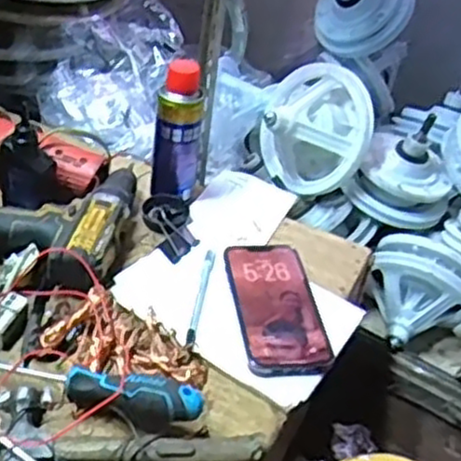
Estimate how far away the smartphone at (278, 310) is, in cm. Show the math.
Edges: (263, 245), (295, 375)
Real span parallel to the image plane ≈ 13.0 cm
Apparent span = √((295 - 263)² + (375 - 245)²) = 134 px
Focal length ≈ 730 px
Depth = focal length · real span / apparent span = 730 · 13.0 / 134 = 70.8 cm
